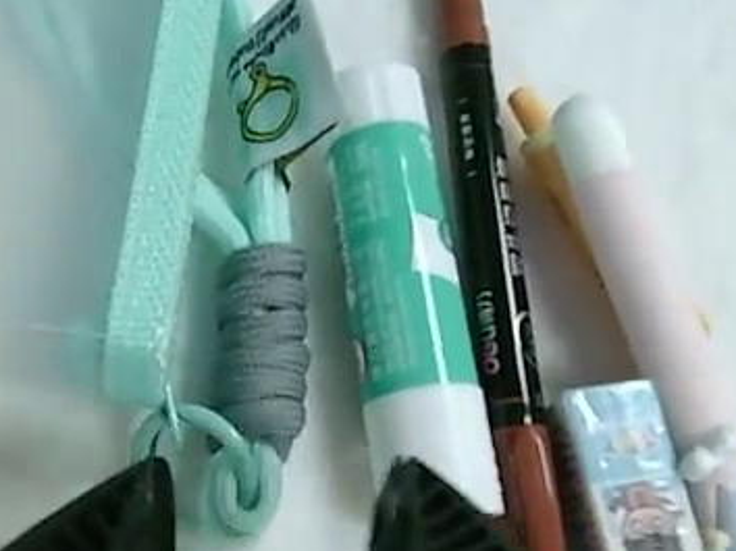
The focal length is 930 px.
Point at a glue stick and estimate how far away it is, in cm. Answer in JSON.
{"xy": [423, 396], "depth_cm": 15.2}
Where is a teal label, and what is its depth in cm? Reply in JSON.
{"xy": [404, 296], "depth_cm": 15.6}
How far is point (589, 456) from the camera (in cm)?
15.4
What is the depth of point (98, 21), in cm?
18.2
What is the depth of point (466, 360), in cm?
15.5
